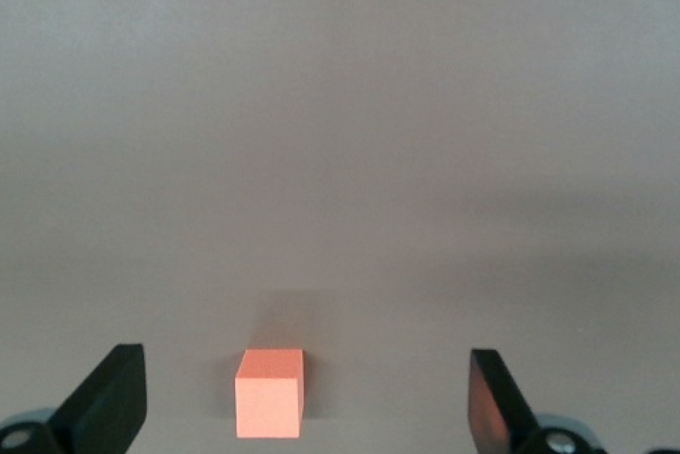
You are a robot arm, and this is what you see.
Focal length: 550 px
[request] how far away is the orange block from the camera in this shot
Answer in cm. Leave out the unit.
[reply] 54
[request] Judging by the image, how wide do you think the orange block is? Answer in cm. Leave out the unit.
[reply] 6
